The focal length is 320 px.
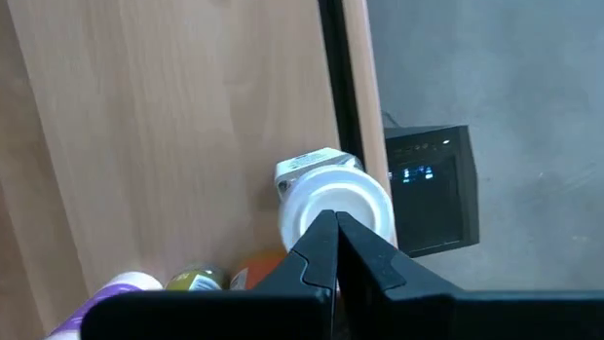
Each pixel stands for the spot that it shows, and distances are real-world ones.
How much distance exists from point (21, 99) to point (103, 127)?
98mm

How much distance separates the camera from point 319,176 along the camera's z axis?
11.9 cm

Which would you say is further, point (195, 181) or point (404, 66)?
point (404, 66)

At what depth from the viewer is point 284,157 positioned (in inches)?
8.72

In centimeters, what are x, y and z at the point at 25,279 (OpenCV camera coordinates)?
(-23.2, 9.2, 26.5)

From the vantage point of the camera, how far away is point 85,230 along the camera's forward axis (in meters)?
0.22

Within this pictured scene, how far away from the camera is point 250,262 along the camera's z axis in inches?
8.41

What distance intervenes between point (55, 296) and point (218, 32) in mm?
260

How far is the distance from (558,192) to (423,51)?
28.97 inches

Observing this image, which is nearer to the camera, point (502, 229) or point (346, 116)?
point (346, 116)

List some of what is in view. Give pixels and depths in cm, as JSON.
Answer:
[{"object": "white lid", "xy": [334, 202], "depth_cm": 11.7}]

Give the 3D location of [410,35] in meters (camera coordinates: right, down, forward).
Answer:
(0.363, -0.450, 1.044)

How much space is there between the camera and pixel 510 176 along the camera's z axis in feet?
3.70

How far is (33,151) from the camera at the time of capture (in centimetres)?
25.3

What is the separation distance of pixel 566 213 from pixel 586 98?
0.43 metres

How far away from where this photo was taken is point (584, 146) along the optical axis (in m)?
1.13

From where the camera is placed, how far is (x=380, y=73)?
41.41 inches

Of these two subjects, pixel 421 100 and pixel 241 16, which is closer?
pixel 241 16
